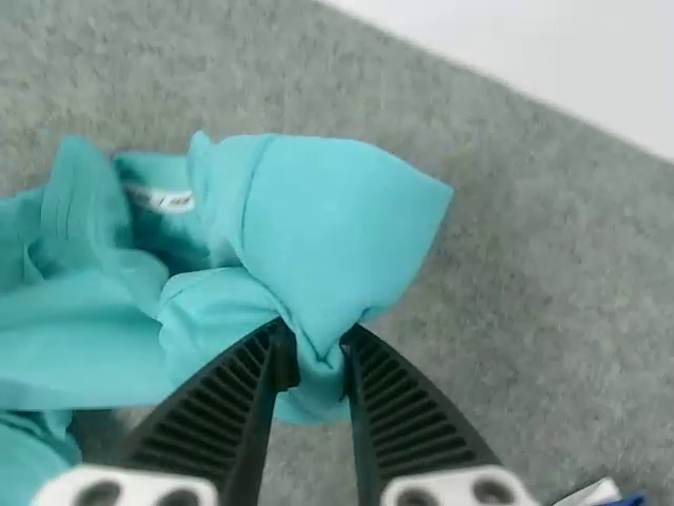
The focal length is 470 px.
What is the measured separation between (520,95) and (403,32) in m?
0.10

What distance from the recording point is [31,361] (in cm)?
20.1

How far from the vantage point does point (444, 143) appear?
33.8cm

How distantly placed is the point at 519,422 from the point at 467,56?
26.0 centimetres

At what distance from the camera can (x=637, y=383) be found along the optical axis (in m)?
0.34

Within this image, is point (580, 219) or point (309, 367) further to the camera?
point (580, 219)

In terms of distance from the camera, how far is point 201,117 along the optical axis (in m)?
0.30

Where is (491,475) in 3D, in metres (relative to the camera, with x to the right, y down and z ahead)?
(0.023, 0.035, 0.076)

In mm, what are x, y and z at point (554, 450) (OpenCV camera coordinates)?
(135, 129, 311)

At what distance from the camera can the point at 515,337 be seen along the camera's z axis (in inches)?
12.63

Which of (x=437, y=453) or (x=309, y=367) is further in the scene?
(x=309, y=367)

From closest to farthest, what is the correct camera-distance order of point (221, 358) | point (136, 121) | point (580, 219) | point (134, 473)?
point (134, 473) → point (221, 358) → point (136, 121) → point (580, 219)

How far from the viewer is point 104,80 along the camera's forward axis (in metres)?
0.29

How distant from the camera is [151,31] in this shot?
30.7cm

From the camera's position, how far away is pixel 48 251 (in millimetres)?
237

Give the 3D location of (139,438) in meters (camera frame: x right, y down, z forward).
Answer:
(-0.037, 0.033, 0.084)

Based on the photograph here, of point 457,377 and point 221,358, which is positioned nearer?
point 221,358

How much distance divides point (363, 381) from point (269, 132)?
0.777 ft

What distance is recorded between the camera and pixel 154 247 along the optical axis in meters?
0.23

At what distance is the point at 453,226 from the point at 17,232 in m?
0.26

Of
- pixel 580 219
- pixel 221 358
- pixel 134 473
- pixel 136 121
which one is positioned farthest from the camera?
pixel 580 219

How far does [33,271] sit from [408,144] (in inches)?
9.28
